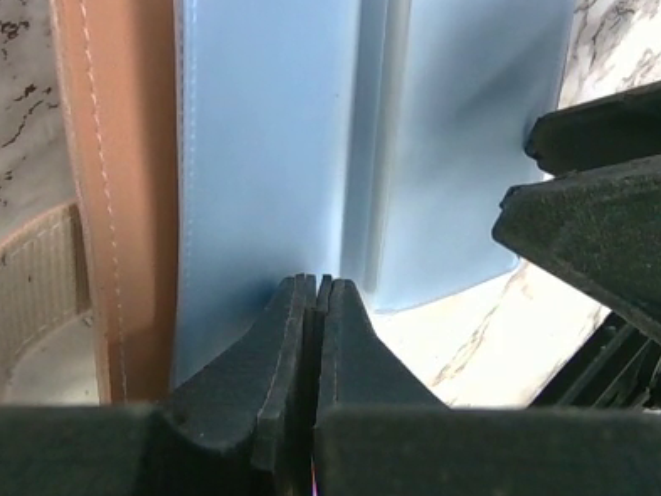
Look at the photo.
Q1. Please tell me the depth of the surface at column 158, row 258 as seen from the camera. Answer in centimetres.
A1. 12.2 cm

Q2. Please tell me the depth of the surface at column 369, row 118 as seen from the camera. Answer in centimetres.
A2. 14.7 cm

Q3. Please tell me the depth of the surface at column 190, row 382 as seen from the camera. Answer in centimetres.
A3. 8.8 cm

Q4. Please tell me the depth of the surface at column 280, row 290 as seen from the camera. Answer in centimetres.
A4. 13.3 cm

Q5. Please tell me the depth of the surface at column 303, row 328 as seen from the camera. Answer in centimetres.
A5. 10.9 cm

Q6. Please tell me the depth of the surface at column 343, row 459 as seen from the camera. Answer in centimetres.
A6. 3.2 cm

